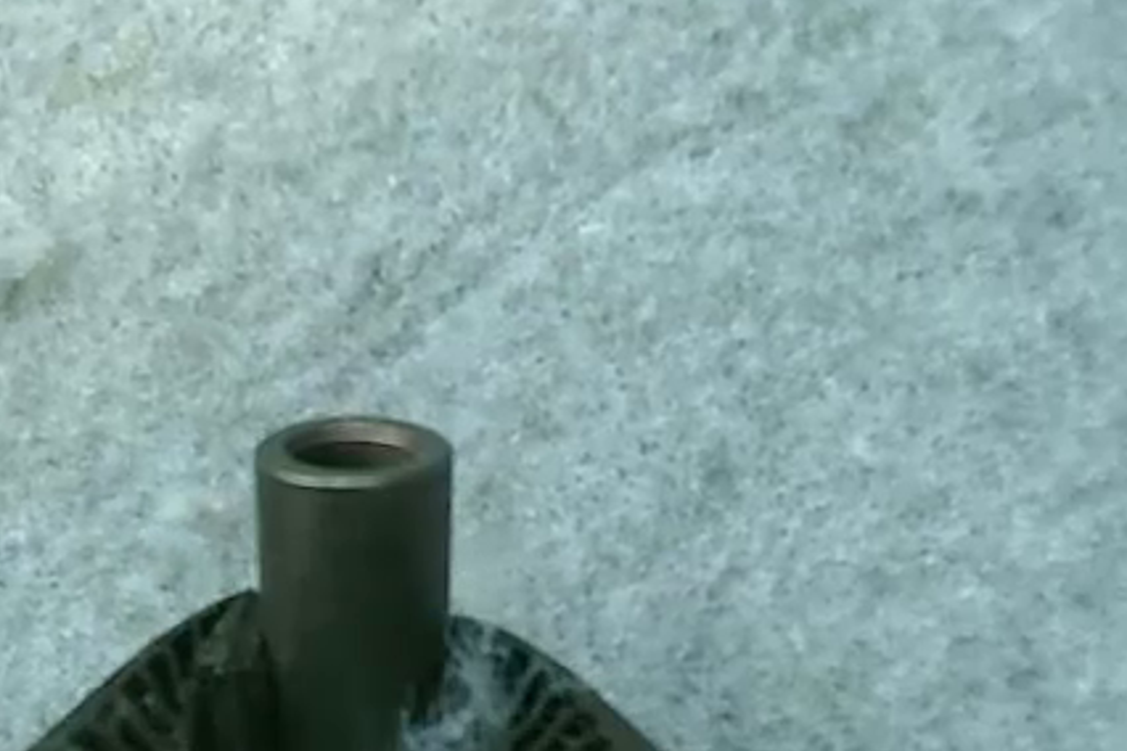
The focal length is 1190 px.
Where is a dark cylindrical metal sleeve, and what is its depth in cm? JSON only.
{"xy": [353, 490], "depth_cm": 10.3}
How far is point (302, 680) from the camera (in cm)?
10.9
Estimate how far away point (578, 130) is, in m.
0.161
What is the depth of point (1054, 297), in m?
0.146
